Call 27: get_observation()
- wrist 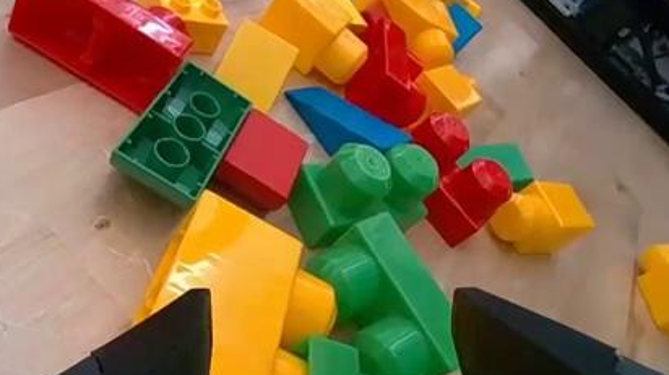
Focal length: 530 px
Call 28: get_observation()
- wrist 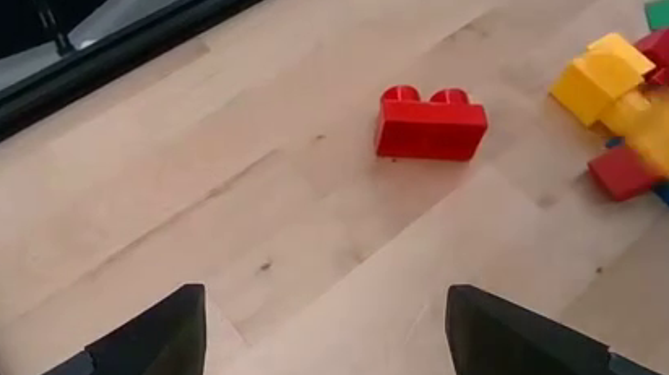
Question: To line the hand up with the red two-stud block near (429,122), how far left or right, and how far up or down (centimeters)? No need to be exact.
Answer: Right 8 cm; up 1 cm

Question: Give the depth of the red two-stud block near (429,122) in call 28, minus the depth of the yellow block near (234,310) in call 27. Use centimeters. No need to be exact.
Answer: 17 cm

